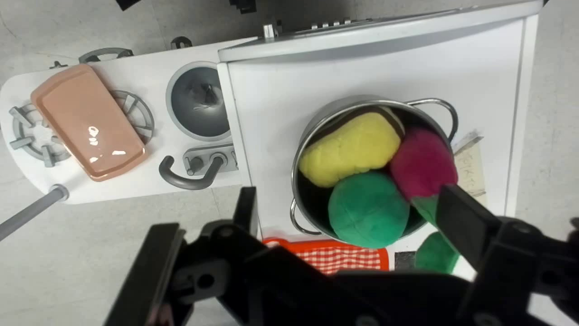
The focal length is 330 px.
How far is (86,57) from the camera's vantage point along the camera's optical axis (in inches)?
28.66

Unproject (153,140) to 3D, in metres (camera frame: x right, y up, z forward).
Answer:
(-0.284, 0.047, 0.697)

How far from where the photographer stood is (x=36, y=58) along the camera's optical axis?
3.542 feet

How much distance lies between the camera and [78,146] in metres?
0.682

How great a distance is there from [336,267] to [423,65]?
209mm

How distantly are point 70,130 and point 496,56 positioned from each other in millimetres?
727

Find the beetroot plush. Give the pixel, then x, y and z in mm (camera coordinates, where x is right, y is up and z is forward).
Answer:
(423,160), at (92, 2, 227)

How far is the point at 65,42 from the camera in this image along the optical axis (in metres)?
1.062

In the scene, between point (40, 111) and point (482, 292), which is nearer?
point (482, 292)

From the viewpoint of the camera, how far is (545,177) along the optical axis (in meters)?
1.136

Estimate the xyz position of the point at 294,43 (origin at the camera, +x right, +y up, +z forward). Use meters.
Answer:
(0.004, 0.083, 0.231)

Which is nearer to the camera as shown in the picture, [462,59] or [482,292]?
[482,292]

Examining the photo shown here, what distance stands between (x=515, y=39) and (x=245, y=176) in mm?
248

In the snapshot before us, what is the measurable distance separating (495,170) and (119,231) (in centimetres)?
134.7

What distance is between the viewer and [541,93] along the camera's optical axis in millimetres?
1039

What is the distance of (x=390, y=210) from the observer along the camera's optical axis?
0.778ft

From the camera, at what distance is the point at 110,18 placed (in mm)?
1035

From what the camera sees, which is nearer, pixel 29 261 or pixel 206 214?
pixel 206 214
